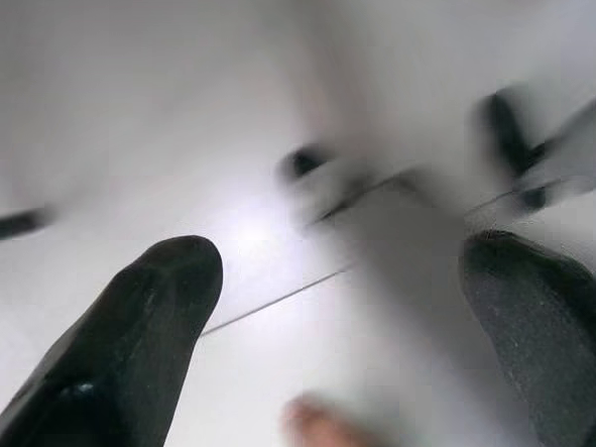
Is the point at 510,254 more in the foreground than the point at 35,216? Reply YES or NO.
YES.
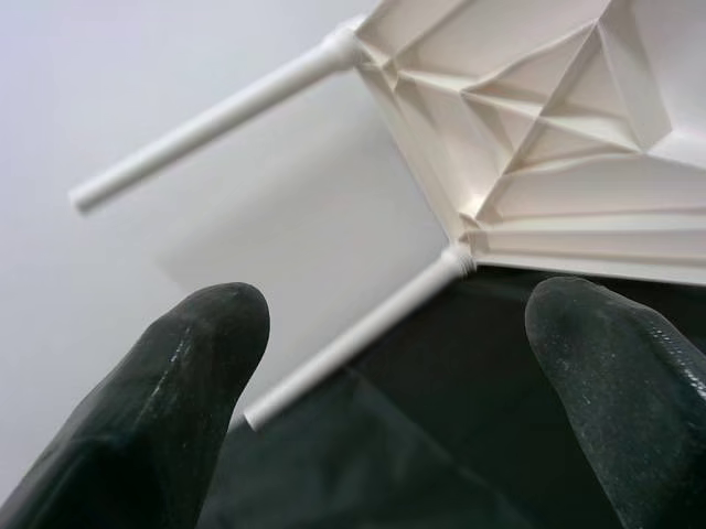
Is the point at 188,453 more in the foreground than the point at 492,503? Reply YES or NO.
YES.
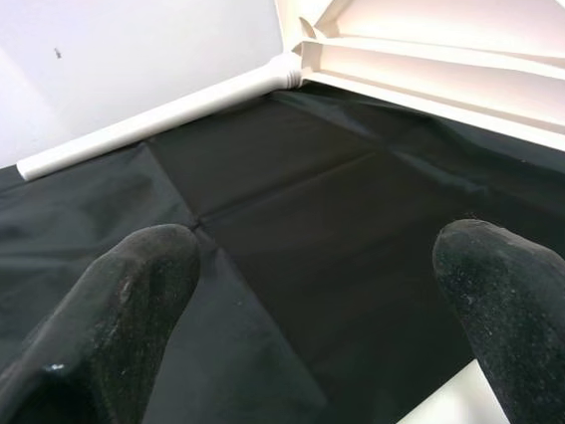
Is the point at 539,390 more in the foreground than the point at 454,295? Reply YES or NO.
YES.
